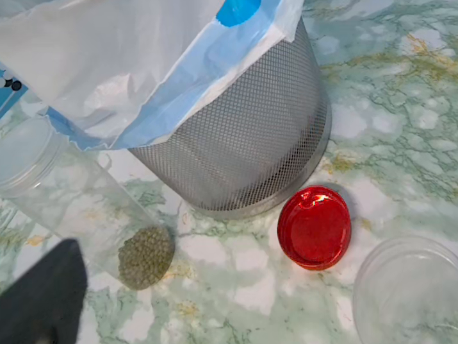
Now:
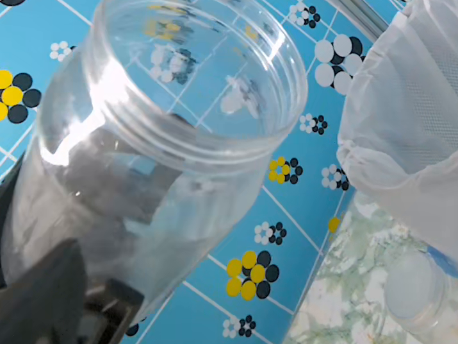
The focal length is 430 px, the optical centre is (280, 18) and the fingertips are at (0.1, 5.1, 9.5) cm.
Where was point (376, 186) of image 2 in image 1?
out of view
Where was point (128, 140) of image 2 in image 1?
out of view
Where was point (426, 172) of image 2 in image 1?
[43, 6]
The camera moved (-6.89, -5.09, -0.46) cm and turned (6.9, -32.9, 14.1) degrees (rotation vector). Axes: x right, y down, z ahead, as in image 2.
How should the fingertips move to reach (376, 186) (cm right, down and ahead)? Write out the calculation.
Match in image 1: out of view, so can't triangulate
Estimated depth ≈ 30.0 cm
Right of the camera ≈ 6.7 cm
Down from the camera ≈ 11.0 cm
Offset = (right, down, depth) - fingertips = (6.7, 11.0, 30.0) - (0.1, 5.1, 9.5) = (6.6, 5.9, 20.5) cm
Between the fingers? no
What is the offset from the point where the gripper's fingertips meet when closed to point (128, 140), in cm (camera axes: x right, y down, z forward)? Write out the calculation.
Match in image 1: out of view, so can't triangulate
Estimated depth ≈ 10.8 cm
Right of the camera ≈ -3.9 cm
Down from the camera ≈ 2.9 cm
Offset = (right, down, depth) - fingertips = (-3.9, 2.9, 10.8) - (0.1, 5.1, 9.5) = (-4.0, -2.2, 1.3) cm
Between the fingers? no
